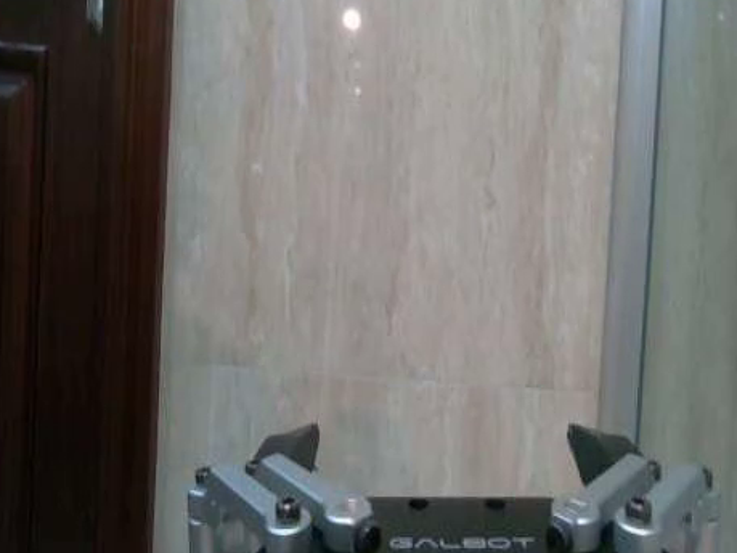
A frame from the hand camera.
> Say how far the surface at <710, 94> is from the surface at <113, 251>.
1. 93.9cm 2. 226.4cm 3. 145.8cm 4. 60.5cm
4. 60.5cm
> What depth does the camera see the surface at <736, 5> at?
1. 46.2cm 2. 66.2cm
1. 46.2cm
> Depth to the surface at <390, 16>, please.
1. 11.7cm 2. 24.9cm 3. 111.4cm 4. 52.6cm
4. 52.6cm
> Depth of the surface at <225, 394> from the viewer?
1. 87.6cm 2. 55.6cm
2. 55.6cm
